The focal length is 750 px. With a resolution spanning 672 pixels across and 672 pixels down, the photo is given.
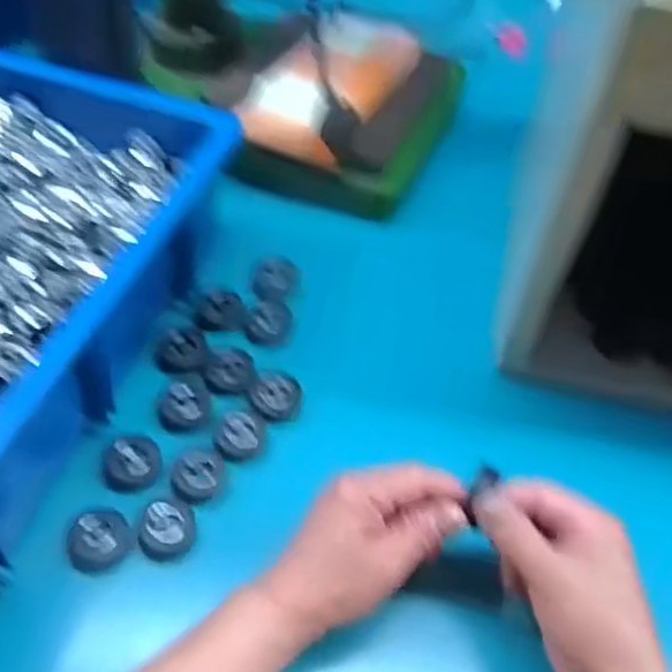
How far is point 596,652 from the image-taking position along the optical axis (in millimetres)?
376

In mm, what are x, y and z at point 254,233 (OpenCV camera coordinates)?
(-67, -82, 616)

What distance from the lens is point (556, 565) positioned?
1.298 feet

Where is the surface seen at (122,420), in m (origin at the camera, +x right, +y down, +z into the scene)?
(-0.150, 0.060, 0.515)

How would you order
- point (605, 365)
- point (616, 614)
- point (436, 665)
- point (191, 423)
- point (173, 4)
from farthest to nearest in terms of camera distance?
point (173, 4), point (605, 365), point (191, 423), point (436, 665), point (616, 614)

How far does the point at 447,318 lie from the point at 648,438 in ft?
0.570

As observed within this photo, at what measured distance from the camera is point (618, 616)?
0.377m

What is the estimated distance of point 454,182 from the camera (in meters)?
0.712

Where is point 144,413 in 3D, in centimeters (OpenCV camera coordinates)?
(-13.8, 5.6, 53.1)

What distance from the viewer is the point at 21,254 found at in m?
0.531

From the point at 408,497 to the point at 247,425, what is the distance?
0.143m

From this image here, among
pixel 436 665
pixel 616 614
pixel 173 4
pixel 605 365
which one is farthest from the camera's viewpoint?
pixel 173 4

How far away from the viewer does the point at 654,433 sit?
58.0cm

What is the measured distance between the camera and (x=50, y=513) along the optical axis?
458mm

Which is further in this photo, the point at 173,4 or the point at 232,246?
the point at 173,4

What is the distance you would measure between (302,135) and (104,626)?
0.405 meters

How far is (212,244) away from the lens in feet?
1.961

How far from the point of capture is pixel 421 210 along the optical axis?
691mm

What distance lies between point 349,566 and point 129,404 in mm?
220

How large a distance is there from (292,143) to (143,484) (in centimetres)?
30.7

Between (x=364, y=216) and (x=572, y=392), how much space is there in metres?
0.232

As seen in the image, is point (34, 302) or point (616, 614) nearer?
point (616, 614)

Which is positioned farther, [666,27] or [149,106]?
[149,106]
